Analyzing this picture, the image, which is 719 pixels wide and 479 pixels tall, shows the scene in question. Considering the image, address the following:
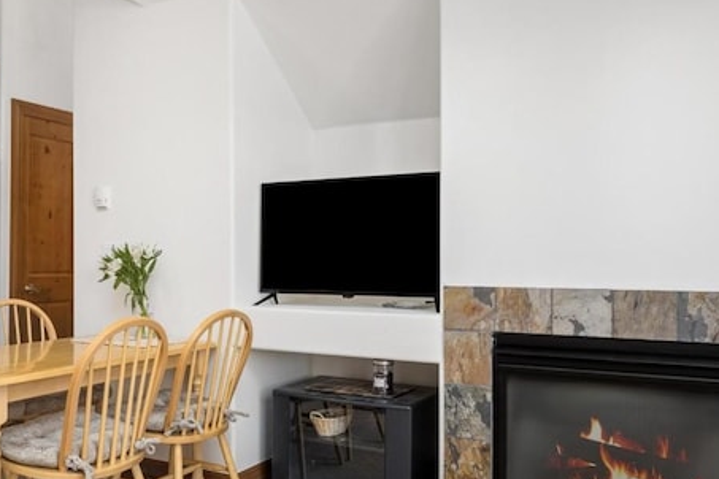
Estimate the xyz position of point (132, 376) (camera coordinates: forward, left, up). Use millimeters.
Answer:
(2293, 762, -460)

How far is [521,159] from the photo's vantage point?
2596 millimetres

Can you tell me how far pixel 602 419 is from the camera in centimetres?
249

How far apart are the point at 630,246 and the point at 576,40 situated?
2.47ft

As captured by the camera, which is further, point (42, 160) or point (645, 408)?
point (42, 160)

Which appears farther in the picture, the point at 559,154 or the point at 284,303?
the point at 284,303

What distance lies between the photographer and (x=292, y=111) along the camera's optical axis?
12.0 feet

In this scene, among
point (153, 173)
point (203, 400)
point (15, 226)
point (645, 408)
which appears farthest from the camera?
point (15, 226)

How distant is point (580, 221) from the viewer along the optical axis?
2489 millimetres

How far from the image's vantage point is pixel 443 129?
2.74 metres

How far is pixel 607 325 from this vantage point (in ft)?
7.99

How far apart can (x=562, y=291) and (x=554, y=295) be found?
0.11 feet

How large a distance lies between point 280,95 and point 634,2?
5.75 ft

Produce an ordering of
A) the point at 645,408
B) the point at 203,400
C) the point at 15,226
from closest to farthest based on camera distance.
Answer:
the point at 645,408
the point at 203,400
the point at 15,226

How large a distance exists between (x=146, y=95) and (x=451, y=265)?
179 cm

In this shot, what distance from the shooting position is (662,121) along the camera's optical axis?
7.83ft

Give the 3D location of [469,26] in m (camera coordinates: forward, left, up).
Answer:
(2.70, -0.41, 0.81)

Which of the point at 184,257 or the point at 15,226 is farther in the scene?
the point at 15,226

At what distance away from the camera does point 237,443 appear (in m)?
3.19

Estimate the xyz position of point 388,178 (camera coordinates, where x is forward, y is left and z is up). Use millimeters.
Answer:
(3074, -124, 267)

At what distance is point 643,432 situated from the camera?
2430 mm

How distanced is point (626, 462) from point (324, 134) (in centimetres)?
221

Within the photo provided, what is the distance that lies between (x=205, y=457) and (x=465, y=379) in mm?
1367
